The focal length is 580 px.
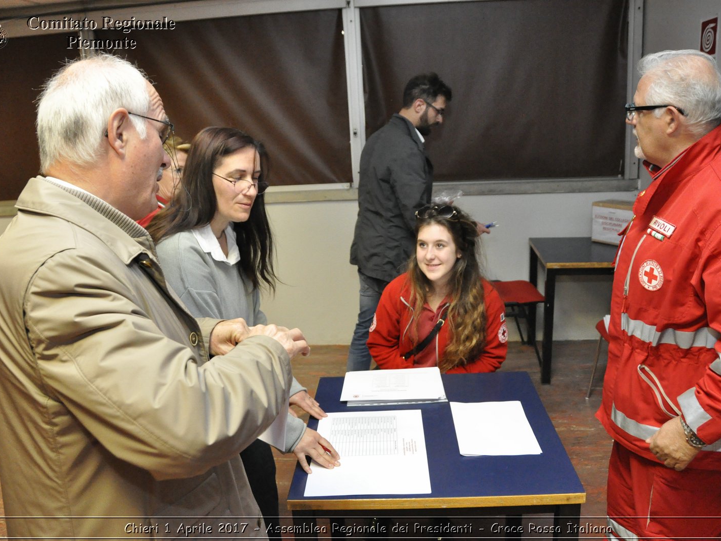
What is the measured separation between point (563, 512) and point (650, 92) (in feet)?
3.57

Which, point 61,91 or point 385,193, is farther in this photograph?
point 385,193

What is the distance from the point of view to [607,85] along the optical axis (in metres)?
3.99

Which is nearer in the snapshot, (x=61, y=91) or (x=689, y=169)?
(x=61, y=91)

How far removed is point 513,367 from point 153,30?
3406 millimetres

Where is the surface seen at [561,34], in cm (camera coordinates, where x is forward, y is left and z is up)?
(393, -136, 160)

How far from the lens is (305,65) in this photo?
412 cm

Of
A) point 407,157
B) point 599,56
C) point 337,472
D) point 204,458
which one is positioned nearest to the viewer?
point 204,458

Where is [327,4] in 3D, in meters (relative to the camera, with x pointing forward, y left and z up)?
(3.98, 0.22, 1.81)

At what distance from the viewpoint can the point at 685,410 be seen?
1.43m

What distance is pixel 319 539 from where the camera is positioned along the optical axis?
227 cm

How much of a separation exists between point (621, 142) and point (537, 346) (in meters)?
1.56

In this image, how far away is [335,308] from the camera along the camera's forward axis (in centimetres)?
448

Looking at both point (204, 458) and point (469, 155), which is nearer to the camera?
point (204, 458)

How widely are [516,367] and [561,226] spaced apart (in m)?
1.10

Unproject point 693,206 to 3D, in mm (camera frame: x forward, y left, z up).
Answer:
(1431, -825, 157)

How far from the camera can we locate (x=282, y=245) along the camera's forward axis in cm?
441

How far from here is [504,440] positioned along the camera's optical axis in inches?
60.2

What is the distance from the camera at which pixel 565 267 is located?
3.42 metres

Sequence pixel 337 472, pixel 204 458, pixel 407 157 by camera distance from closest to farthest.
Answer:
1. pixel 204 458
2. pixel 337 472
3. pixel 407 157

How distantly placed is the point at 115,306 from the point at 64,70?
45cm

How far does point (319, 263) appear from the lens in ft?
14.5

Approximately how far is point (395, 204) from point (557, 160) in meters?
1.52
